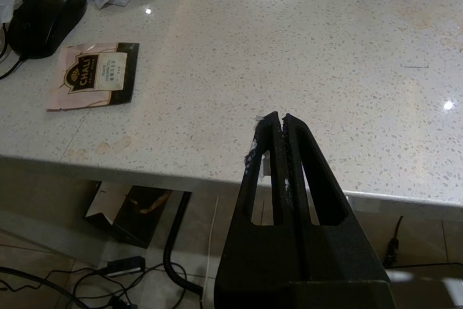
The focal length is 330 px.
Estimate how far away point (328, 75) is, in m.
0.354
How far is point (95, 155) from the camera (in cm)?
33.5
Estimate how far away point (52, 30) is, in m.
0.405
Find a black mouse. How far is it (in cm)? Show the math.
Pixel: (50, 12)
Endpoints: (22, 2), (65, 36)
Apparent size = √((65 - 22)² + (36 - 2)²) = 55 px
True size ≈ 7.2 cm
Depth = focal length · true size / apparent size = 330 · 7.2 / 55 = 43.2 cm
